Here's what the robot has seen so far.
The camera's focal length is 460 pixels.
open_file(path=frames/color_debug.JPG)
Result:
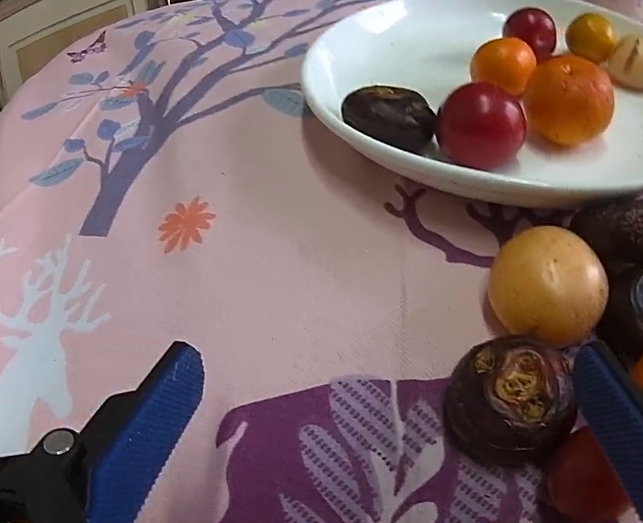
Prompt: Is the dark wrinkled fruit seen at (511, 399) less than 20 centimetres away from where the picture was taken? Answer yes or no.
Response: yes

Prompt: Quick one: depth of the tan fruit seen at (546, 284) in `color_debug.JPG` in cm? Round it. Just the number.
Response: 13

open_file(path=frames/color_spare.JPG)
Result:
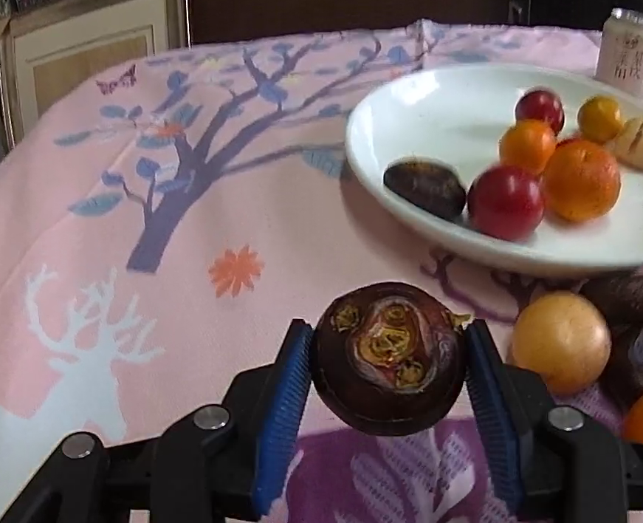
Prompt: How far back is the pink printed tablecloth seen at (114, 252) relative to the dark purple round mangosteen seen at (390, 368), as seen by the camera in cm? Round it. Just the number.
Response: 16

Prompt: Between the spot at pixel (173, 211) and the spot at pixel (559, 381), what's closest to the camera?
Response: spot at pixel (559, 381)

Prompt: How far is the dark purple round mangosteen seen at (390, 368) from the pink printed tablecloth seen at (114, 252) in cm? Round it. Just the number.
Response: 22

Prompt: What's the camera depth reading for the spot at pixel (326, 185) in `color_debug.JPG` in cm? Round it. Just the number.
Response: 22

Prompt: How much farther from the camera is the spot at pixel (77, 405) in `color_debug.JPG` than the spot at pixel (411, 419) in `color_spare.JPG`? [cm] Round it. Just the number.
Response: 6

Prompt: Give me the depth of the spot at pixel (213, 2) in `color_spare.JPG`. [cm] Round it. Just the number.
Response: 101

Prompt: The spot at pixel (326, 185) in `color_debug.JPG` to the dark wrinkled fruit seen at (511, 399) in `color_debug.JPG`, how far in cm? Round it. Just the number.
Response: 14

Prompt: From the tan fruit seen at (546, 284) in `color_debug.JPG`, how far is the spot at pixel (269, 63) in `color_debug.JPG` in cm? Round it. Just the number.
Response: 27

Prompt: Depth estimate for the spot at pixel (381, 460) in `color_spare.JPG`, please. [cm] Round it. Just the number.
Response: 16

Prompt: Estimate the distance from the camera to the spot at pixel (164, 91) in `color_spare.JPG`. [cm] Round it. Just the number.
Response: 46

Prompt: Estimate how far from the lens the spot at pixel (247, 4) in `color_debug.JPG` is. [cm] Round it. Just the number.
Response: 44

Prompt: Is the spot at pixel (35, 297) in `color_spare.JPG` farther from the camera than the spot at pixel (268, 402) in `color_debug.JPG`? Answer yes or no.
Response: yes

